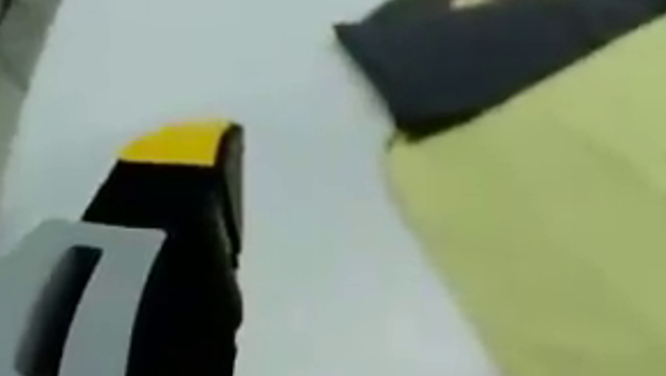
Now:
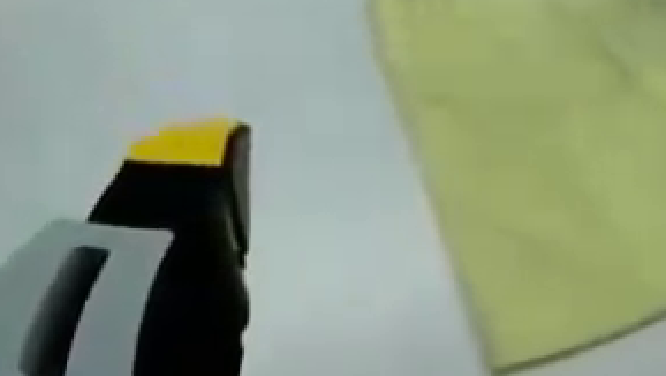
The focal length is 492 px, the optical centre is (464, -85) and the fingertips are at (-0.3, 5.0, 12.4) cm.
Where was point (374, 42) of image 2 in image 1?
[398, 203]
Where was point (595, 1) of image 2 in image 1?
[602, 106]
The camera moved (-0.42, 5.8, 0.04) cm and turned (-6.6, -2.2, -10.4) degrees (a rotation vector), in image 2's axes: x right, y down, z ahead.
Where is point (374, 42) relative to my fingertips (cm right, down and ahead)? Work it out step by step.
In image 1: (398, 203)
Lens distortion: too large to triangulate
Estimated depth ≈ 28.4 cm
Right of the camera ≈ -5.4 cm
Down from the camera ≈ 7.6 cm
From the fingertips = (right, down, depth) - fingertips = (-5.4, 7.6, 28.4) - (-0.3, 5.0, 12.4) = (-5.1, 2.6, 16.0) cm
Between the fingers? no
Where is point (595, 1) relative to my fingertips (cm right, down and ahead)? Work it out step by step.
In image 1: (602, 106)
Lens distortion: too large to triangulate
Estimated depth ≈ 33.8 cm
Right of the camera ≈ 9.4 cm
Down from the camera ≈ 6.1 cm
From the fingertips = (right, down, depth) - fingertips = (9.4, 6.1, 33.8) - (-0.3, 5.0, 12.4) = (9.7, 1.1, 21.4) cm
Between the fingers? no
